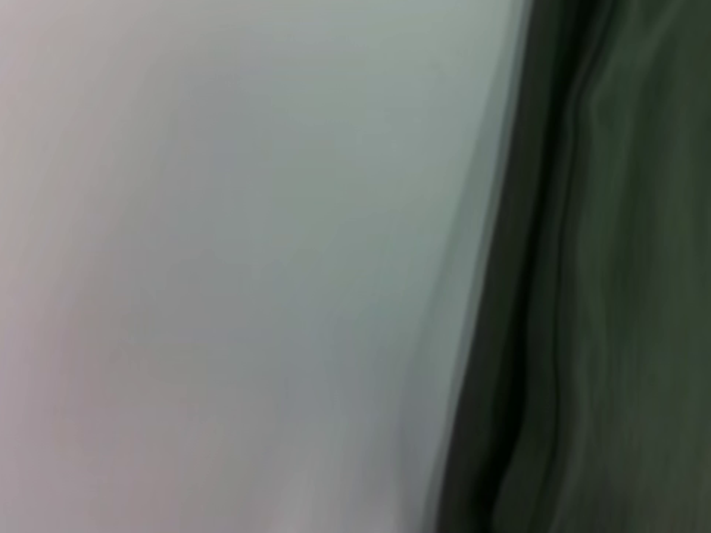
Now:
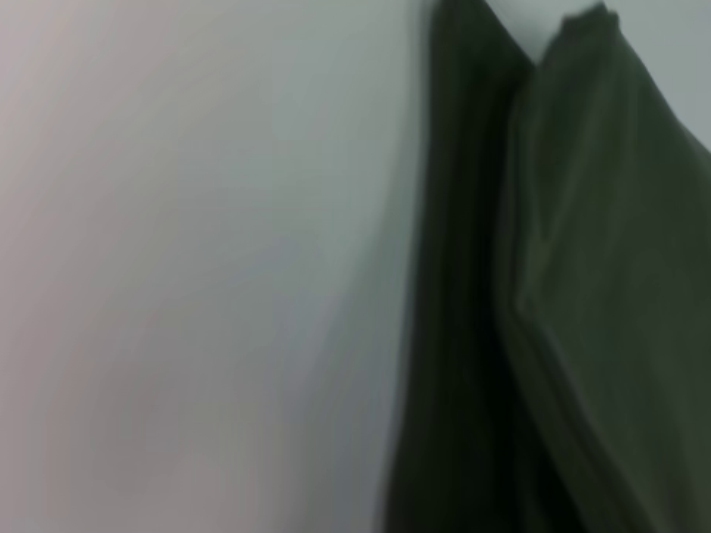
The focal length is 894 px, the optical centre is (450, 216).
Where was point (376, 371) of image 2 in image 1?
[477, 132]
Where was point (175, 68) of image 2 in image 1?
out of view
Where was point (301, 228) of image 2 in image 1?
out of view
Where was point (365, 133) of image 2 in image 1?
out of view
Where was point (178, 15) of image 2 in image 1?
out of view
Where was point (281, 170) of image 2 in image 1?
out of view
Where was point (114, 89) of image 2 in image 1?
out of view
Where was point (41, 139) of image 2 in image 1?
out of view
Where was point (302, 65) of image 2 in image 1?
out of view
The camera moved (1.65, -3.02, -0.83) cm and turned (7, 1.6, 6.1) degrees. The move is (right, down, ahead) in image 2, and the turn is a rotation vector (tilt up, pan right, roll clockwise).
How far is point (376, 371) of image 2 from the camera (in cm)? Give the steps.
In image 1: (477, 132)
Lens distortion: small
Corrected for the turn = (477, 132) rotated by (-7, -1.6, -6.1) degrees = (449, 240)
Shift in y = 240 − 371 = -131 px
Pixels from centre = 240 − 216 = 24 px
Depth = (focal length × move down − pixels from centre × move ahead) / shift = (894 × (-3.02) − 24 × (-0.83)) / (-131) = (-2699.88 − (-19.92)) / (-131) = -2679.96 / (-131) = 20.5 cm
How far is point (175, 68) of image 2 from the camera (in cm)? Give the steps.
In image 1: out of view, so can't triangulate
Depth ≈ 18.0 cm
